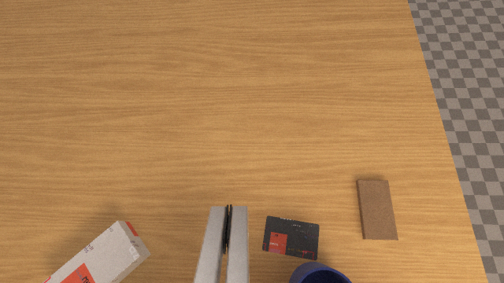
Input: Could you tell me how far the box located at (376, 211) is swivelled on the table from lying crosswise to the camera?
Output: 88°
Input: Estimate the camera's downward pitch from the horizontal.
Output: 68°
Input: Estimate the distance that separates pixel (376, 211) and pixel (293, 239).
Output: 0.139 metres
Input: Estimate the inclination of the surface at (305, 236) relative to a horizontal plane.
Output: 0°
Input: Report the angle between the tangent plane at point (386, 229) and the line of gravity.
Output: 90°
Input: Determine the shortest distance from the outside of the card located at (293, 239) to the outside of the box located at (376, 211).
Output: 0.066 metres
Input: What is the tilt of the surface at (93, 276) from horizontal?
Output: 0°
